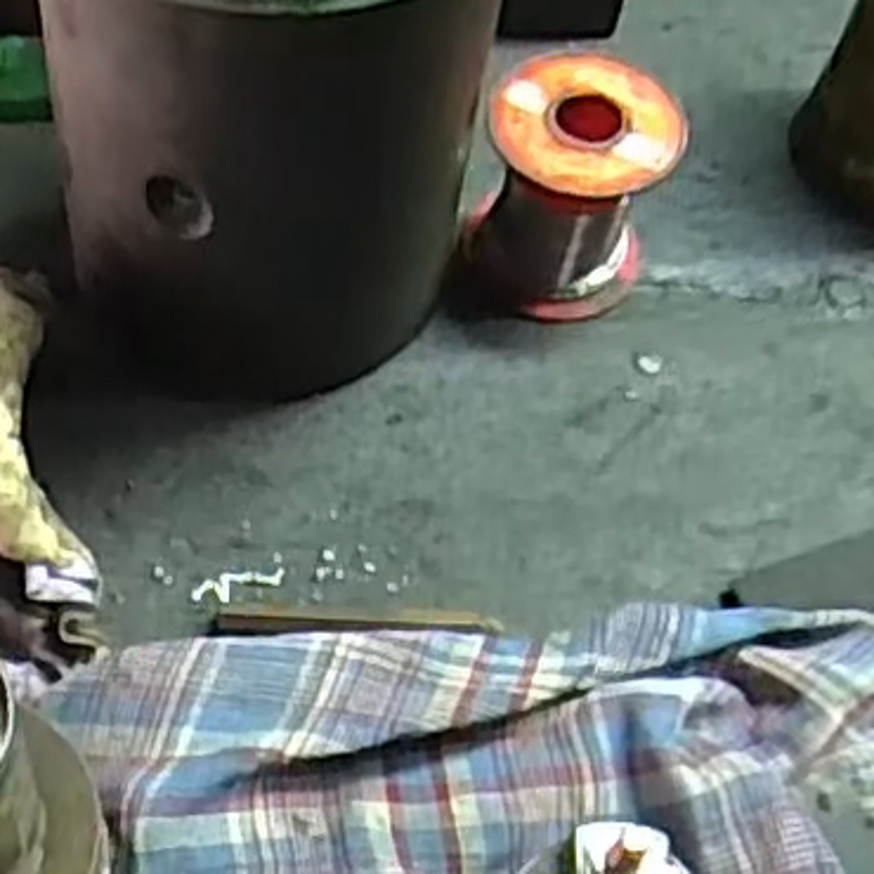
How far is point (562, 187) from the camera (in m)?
0.37
